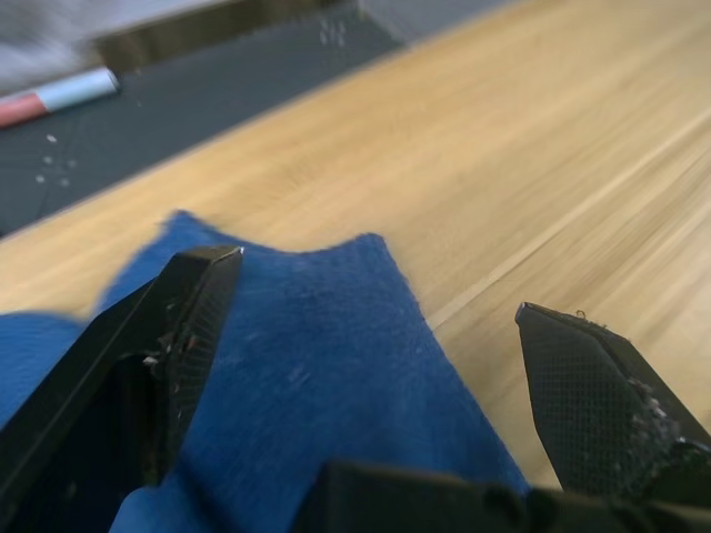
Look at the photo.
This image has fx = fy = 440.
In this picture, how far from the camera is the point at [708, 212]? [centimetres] 17.0 centimetres
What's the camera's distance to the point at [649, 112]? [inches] 7.7 inches
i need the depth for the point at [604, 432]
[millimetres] 73 millimetres
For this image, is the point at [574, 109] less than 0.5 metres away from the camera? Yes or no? yes
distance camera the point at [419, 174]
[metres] 0.177 metres
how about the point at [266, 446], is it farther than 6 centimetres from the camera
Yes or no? yes
